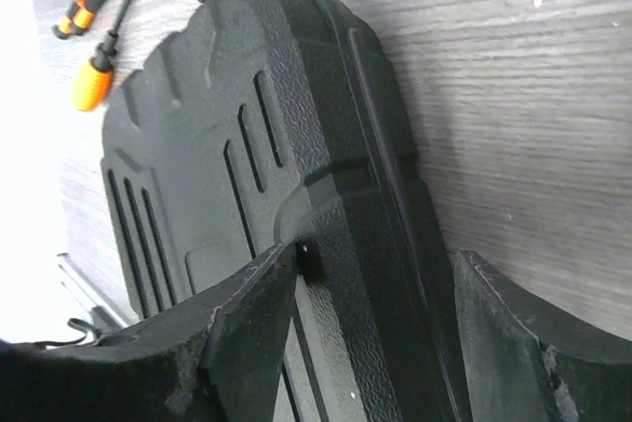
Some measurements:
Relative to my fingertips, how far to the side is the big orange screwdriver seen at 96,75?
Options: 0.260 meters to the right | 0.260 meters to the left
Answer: 0.260 meters to the left
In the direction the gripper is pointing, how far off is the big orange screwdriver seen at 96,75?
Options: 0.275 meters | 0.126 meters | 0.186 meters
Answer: 0.275 meters
